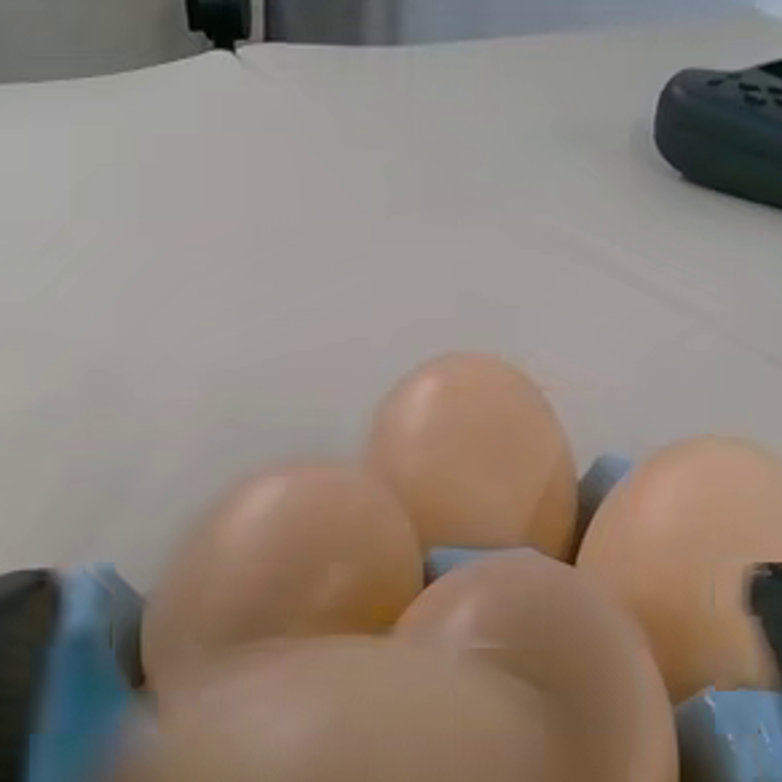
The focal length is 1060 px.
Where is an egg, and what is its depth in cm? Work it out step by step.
Position in the image: (470, 440)
Endpoints: (368, 445), (571, 458)
Size in pixels = √((571 − 368)² + (458 − 445)²) = 203 px
True size ≈ 4.0 cm
Distance from the camera = focal length × true size / size in pixels = 1060 × 4.0 / 203 = 20.9 cm
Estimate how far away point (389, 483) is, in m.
0.196
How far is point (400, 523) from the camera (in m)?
0.173
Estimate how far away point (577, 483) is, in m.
0.212
